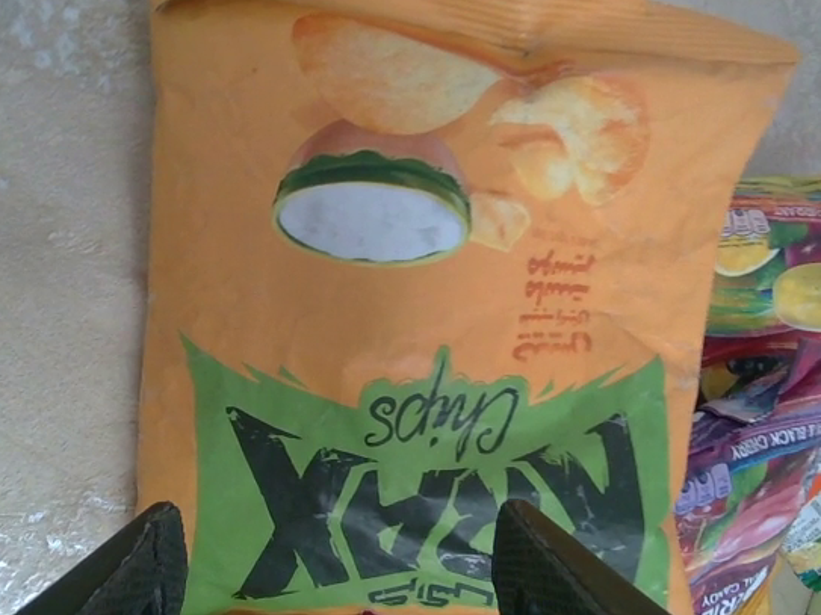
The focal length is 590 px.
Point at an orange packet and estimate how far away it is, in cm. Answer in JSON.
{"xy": [428, 348], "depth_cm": 13.0}
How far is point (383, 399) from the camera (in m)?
0.13
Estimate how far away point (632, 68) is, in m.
0.14
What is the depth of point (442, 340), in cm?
13.0
